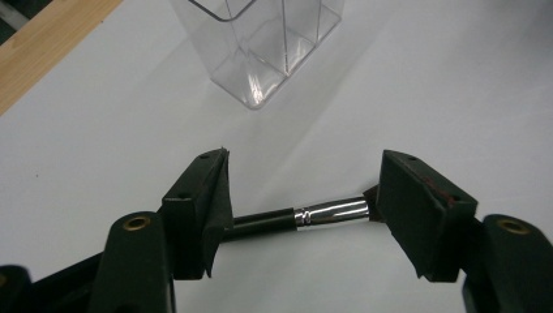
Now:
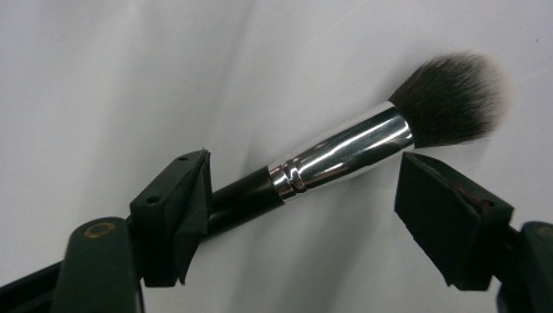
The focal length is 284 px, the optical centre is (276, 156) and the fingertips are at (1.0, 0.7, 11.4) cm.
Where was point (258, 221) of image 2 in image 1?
[277, 241]
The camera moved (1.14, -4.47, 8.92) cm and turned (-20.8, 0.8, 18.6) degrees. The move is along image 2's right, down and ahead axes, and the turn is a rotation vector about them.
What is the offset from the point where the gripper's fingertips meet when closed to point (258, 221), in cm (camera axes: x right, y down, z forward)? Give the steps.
In image 1: (277, 241)
Lens distortion: small
Without the rotation = (277, 241) rotated by (20.8, -0.8, -18.6) degrees = (283, 133)
Disparity in y = 133 − 221 = -88 px
Pixels from centre = 133 − 156 = -23 px
Depth = (focal length × move down − pixels from centre × move ahead) / disparity = (284 × (-4.47) − (-23) × 8.92) / (-88) = (-1269.48 − (-205.16)) / (-88) = -1064.32 / (-88) = 12.1 cm
Right of the camera = (x − centre x) × depth / focal length = (258 − 276) × 12.1 / 284 = -0.8 cm
Down from the camera = (y − centre y) × depth / focal length = (221 − 156) × 12.1 / 284 = 2.8 cm
Offset = (right, down, depth) − fingertips = (-0.8, 2.8, 12.1) − (1.0, 0.7, 11.4) = (-1.8, 2.1, 0.7) cm
Between the fingers? no
